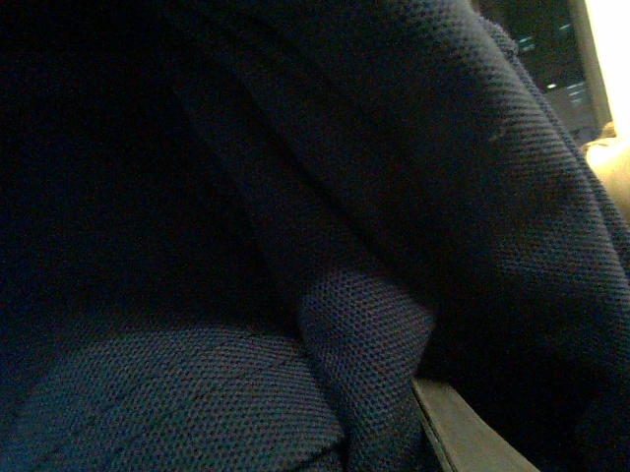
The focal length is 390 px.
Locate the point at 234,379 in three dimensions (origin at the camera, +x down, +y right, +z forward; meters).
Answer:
(0.022, -0.013, 0.062)

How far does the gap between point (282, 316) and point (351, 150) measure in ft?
0.106

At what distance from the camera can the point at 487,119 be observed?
0.181 feet

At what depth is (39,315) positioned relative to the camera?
71 mm

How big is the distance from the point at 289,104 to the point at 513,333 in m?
0.058

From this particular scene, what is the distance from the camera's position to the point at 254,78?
6.4 centimetres

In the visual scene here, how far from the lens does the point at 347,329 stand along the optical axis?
0.065 metres

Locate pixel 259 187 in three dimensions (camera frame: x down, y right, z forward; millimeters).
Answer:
(-9, -10, 70)

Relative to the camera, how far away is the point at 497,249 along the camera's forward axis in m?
0.064

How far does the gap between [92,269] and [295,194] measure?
41 mm

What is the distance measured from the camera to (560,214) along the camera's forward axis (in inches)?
2.48

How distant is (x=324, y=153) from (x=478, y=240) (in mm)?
29

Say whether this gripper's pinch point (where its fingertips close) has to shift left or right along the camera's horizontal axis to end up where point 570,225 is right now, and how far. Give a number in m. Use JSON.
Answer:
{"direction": "right", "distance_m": 0.034}

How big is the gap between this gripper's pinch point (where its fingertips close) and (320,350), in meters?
0.035

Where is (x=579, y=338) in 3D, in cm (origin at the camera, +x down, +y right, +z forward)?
(1.7, 4.6, 6.8)

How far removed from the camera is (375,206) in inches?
2.55

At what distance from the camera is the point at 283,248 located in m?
0.069

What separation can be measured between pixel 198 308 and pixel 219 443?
0.075ft

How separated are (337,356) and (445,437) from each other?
0.84 inches

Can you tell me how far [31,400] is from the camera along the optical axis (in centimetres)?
6.6

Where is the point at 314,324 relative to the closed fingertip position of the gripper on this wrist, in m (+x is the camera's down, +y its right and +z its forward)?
(-0.008, -0.008, -0.033)
